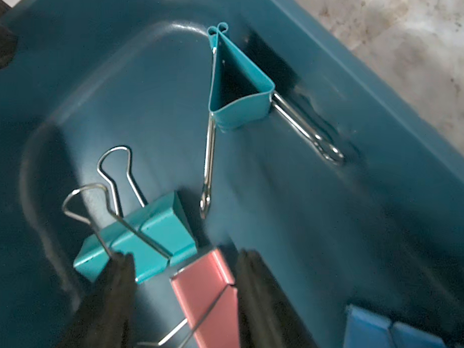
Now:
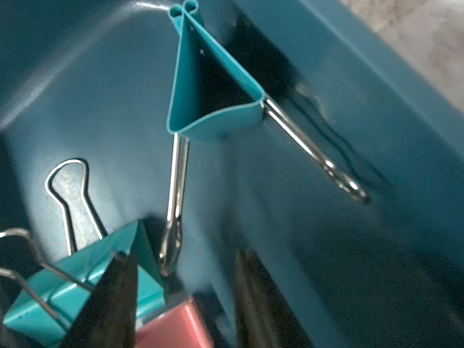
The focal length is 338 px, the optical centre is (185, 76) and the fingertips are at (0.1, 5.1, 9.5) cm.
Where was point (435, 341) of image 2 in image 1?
[395, 268]
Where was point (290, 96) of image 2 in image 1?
[289, 94]
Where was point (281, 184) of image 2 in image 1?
[282, 158]
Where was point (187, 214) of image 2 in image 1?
[214, 182]
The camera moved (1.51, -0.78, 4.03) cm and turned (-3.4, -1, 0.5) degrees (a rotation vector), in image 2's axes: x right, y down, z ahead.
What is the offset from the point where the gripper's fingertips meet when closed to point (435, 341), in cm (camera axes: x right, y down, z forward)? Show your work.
Same point in image 1: (395, 268)
Lens distortion: small
Without the rotation = (395, 268) rotated by (3.4, 1, -0.5) degrees = (398, 242)
Disparity in y = 242 - 341 = -99 px
Pixels from centre = 242 - 76 = 166 px
Depth = (focal length · move down - pixels from centre · move ahead) / disparity = (338 · (-0.78) - 166 · 4.03) / (-99) = (-263.64 - 668.98) / (-99) = -932.62 / (-99) = 9.4 cm
Right of the camera ≈ 7.0 cm
Down from the camera ≈ 6.9 cm
From the fingertips = (right, down, depth) - fingertips = (7.0, 6.9, 9.4) - (0.1, 5.1, 9.5) = (6.9, 1.8, -0.1) cm
Between the fingers? no
